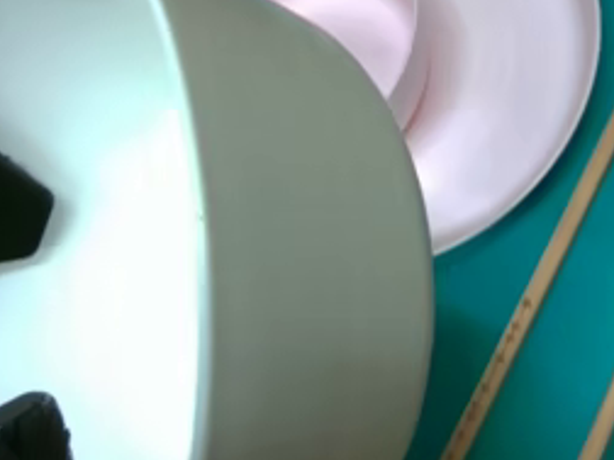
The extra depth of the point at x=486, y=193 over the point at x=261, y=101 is 18.5 centimeters.
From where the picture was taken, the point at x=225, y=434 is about 9.7 centimeters away.
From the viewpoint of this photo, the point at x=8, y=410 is 9.5 centimeters away.
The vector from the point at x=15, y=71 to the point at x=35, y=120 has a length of 1.1 centimeters.
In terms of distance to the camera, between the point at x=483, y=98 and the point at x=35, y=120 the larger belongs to the point at x=483, y=98.
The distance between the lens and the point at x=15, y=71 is 17.5 centimeters.
